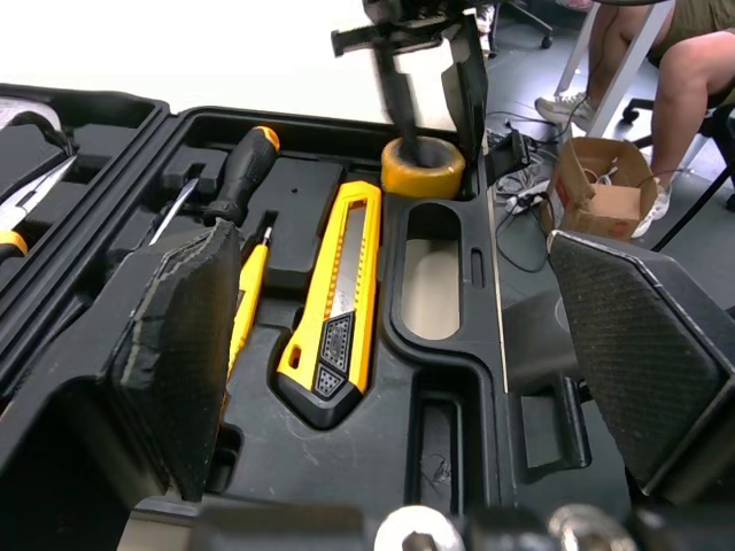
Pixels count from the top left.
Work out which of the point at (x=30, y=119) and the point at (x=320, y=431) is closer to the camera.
The point at (x=320, y=431).
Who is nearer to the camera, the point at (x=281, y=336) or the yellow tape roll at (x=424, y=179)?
The point at (x=281, y=336).
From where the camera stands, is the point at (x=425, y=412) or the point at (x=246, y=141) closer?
The point at (x=425, y=412).
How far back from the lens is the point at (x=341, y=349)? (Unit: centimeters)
17 centimetres.
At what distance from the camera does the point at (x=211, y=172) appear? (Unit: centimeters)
25 centimetres.
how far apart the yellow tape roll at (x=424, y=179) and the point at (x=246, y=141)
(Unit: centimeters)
11 centimetres.
